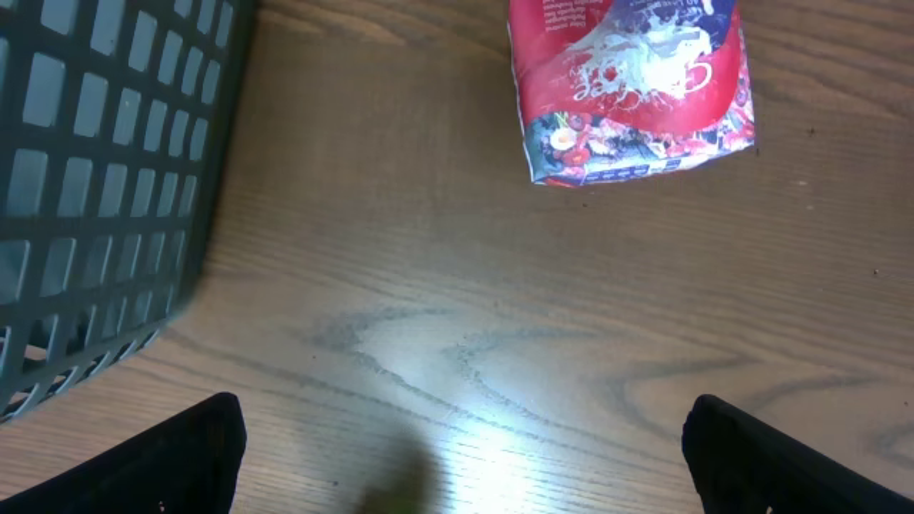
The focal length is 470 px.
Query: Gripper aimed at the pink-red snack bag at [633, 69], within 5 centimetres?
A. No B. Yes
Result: A
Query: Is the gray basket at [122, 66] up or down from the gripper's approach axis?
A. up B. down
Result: A
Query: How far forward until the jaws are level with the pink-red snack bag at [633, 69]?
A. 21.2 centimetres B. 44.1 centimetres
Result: A
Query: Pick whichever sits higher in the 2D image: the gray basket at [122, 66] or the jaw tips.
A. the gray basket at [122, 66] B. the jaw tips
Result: A
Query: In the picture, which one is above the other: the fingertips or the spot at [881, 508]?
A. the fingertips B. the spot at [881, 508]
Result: A
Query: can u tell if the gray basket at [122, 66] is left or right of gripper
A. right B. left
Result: B
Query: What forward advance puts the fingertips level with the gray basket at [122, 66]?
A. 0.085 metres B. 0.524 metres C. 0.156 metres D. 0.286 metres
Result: C
